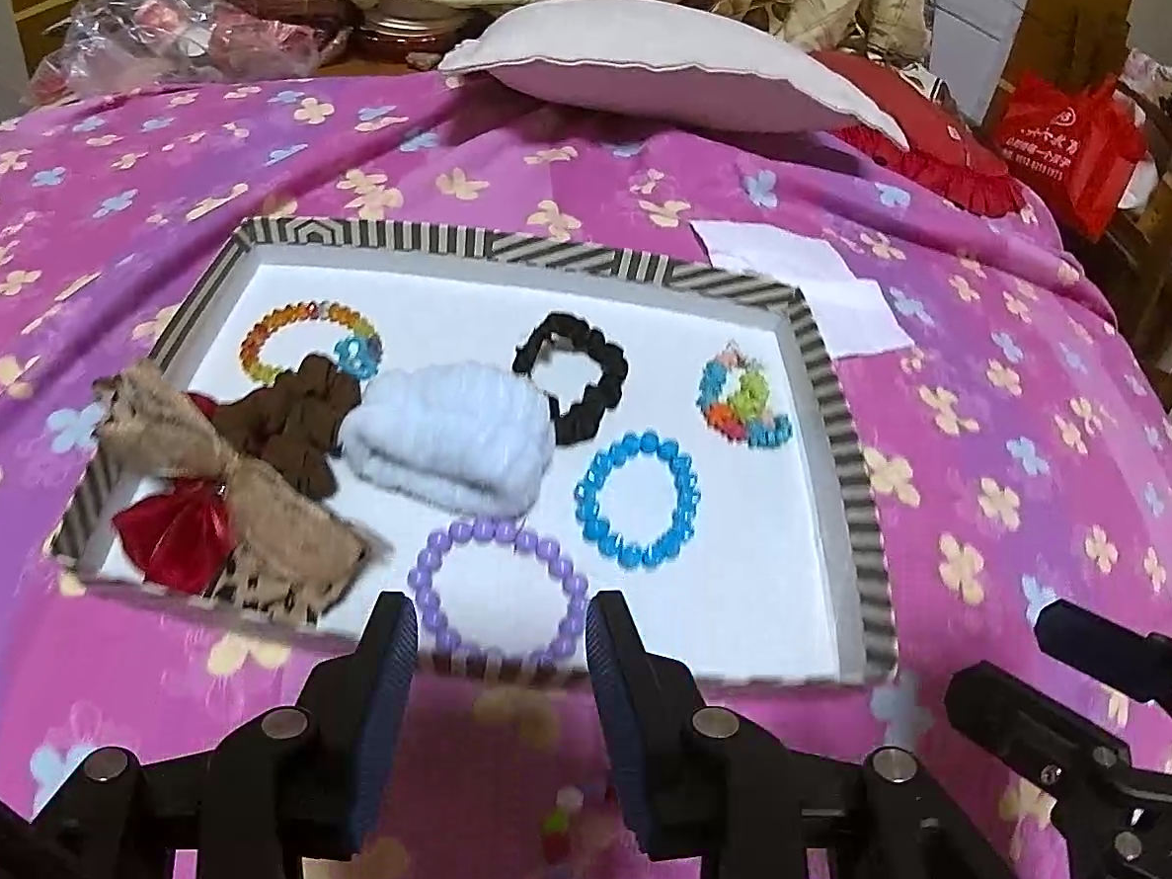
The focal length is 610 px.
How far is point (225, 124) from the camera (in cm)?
48.5
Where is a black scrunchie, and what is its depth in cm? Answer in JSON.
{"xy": [578, 425], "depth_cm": 27.6}
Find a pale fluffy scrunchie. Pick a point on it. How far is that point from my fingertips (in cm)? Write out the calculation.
Where the fingertips would meet: pixel (503, 611), depth ≈ 13.1 cm
Pale fluffy scrunchie: pixel (462, 438), depth ≈ 23.4 cm
Ahead = object depth − fingertip depth = 23.4 − 13.1 = 10.3 cm
Right of the fingertips ≈ -1.6 cm
Down from the fingertips ≈ -4.1 cm
Distance = √(ahead² + right² + down²) = √(10.3² + (-1.6)² + (-4.1)²) = 11.2 cm
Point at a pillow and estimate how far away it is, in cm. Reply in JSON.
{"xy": [654, 59], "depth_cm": 39.4}
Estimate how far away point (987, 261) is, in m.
0.455
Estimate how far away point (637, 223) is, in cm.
40.6
